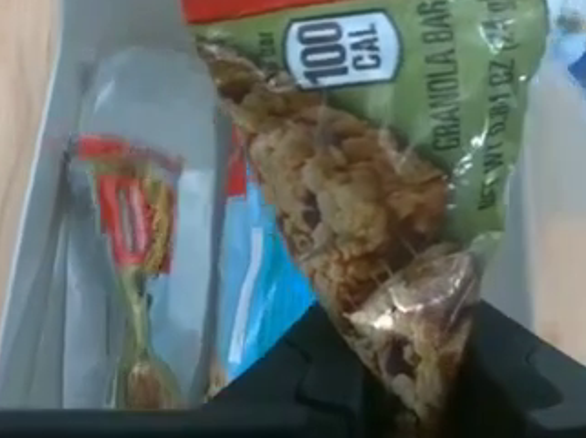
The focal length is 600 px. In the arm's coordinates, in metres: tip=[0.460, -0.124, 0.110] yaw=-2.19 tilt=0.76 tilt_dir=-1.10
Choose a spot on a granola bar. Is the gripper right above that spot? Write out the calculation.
Granola bar: at (362, 128)
Going straight down, the gripper lands at: (251, 320)
Gap right in the image ≈ -0.024 m, after correcting for the viewing angle (in raw pixels, the point is right of the landing spot)
Gap up in the image ≈ 0.013 m
Image right, in the arm's axes = (cos(yaw), sin(yaw)) = (cos(-2.19), sin(-2.19)) = (-0.580, -0.814)
Image up, in the arm's axes = (-sin(yaw), cos(yaw)) = (0.814, -0.580)
Move = gap right × image right + gap up × image up = -0.024 × (-0.580, -0.814) + 0.013 × (0.814, -0.580) = (0.025, 0.012) m
Target = tip + move = (0.460, -0.124) + (0.025, 0.012) = (0.485, -0.112) m
Length of the move = √(0.025² + 0.012²) = 0.028 m
Lined up (within 0.02 m)? 0.028 ≥ 0.02, so no
